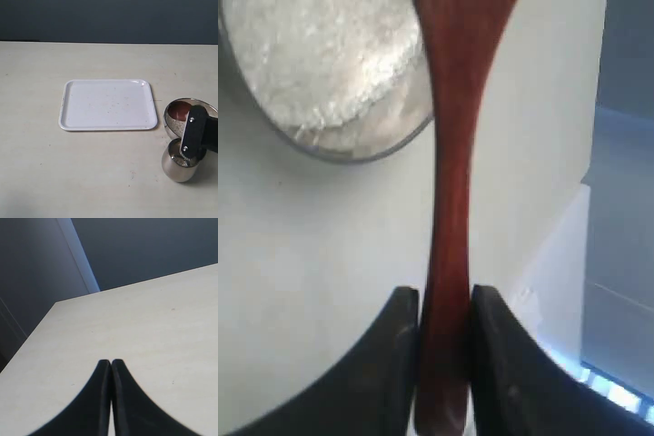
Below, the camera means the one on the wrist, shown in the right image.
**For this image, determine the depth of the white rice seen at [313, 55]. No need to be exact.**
~0.19m.

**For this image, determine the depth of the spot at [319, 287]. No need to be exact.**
~0.31m.

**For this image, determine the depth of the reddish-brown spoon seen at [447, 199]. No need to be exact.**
~0.10m.

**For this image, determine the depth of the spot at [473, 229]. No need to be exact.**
~0.45m.

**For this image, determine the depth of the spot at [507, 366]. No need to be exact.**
~0.08m.

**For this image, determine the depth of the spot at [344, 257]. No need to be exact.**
~0.32m.

